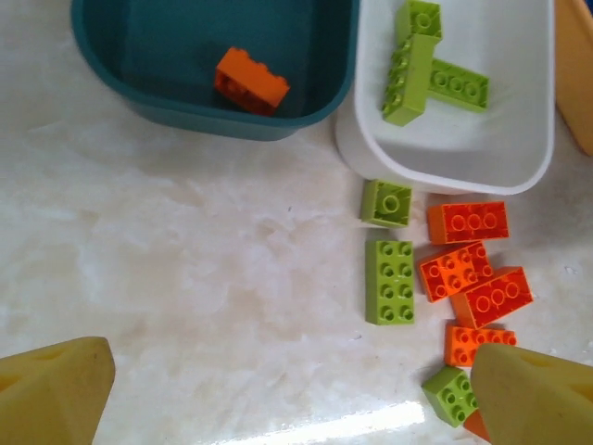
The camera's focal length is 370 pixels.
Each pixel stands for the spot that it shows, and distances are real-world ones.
What's the straight distance from the spot at pixel (80, 375) over to the spot at pixel (198, 251)? A rough figure will do. Say it as you would aloud. eighteen centimetres
Could you estimate how far the spot at pixel (144, 141) is from the camera? A rough figure will do. Say it as you would aloud. twenty-six centimetres
How much extra distance from the camera does the spot at pixel (476, 420) have compared with the spot at pixel (124, 419)? A rough figure will do. Say it as you would aloud. five centimetres
